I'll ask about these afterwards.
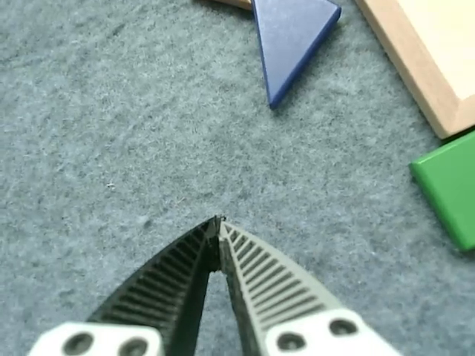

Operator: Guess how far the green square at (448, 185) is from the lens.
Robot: The depth of the green square at (448, 185) is 115 millimetres.
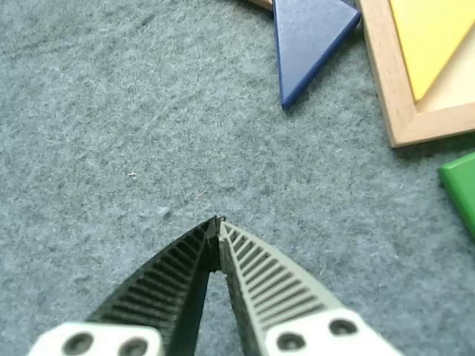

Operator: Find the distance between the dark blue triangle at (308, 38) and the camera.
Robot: Along the camera's viewing axis, the dark blue triangle at (308, 38) is 141 millimetres out.
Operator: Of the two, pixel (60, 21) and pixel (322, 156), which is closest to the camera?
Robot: Comparing pixel (60, 21) and pixel (322, 156), the smaller distance from the camera belongs to pixel (322, 156).
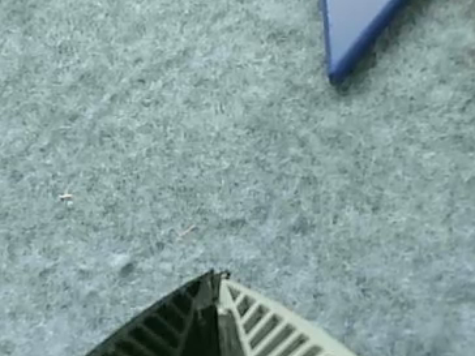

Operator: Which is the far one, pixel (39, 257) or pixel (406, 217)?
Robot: Between pixel (39, 257) and pixel (406, 217), the greater distance from the camera belongs to pixel (39, 257).
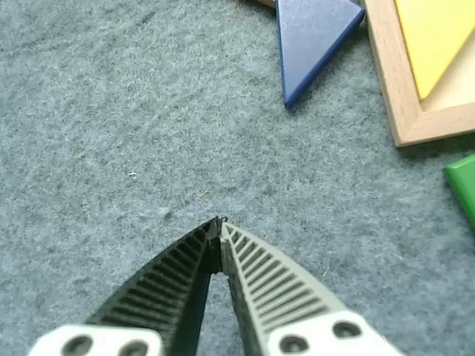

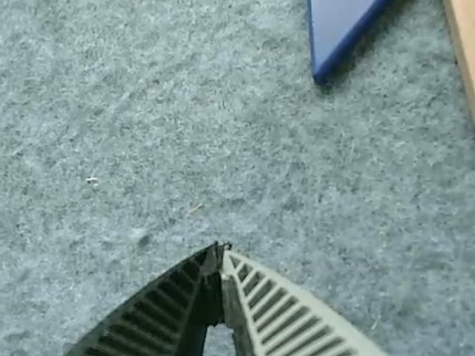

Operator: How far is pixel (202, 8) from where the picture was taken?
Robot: From the lens, pixel (202, 8) is about 155 millimetres away.
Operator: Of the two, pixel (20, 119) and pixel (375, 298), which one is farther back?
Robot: Between pixel (20, 119) and pixel (375, 298), the greater distance from the camera belongs to pixel (20, 119).
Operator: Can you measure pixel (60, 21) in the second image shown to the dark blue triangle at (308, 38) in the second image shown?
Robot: As the crow flies, pixel (60, 21) in the second image shown to the dark blue triangle at (308, 38) in the second image shown is 131 millimetres.
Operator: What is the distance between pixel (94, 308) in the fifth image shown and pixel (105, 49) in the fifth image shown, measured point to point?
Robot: The direct distance between pixel (94, 308) in the fifth image shown and pixel (105, 49) in the fifth image shown works out to 82 millimetres.
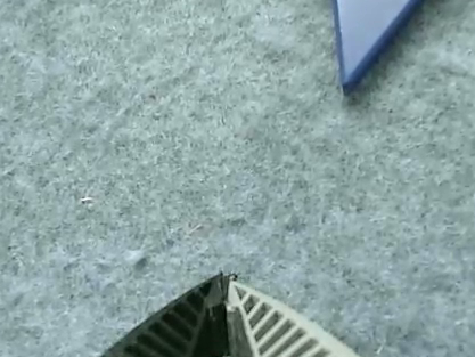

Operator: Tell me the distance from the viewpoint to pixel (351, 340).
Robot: Relative to the camera, pixel (351, 340) sits at a depth of 130 millimetres.
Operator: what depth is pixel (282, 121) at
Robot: The camera depth at pixel (282, 121) is 145 millimetres.
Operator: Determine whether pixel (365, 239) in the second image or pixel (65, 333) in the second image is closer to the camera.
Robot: Between pixel (365, 239) in the second image and pixel (65, 333) in the second image, the one more in the foreground is pixel (65, 333) in the second image.
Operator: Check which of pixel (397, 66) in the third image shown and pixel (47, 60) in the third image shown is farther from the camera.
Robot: Of pixel (397, 66) in the third image shown and pixel (47, 60) in the third image shown, the one sitting further away is pixel (47, 60) in the third image shown.
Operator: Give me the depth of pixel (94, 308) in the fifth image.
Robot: The range from the camera to pixel (94, 308) in the fifth image is 155 millimetres.
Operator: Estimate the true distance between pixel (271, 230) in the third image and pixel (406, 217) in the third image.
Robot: Pixel (271, 230) in the third image and pixel (406, 217) in the third image are 32 millimetres apart.
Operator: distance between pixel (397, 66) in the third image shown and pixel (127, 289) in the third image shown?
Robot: The segment joining pixel (397, 66) in the third image shown and pixel (127, 289) in the third image shown has a length of 86 millimetres.
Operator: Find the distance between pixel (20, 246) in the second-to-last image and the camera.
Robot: The distance from the camera to pixel (20, 246) in the second-to-last image is 165 millimetres.
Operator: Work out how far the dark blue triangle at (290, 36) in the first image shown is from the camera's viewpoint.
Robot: From where the picture was taken, the dark blue triangle at (290, 36) in the first image shown is about 135 millimetres away.
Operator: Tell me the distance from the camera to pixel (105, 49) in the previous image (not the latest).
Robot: The range from the camera to pixel (105, 49) in the previous image (not the latest) is 164 millimetres.
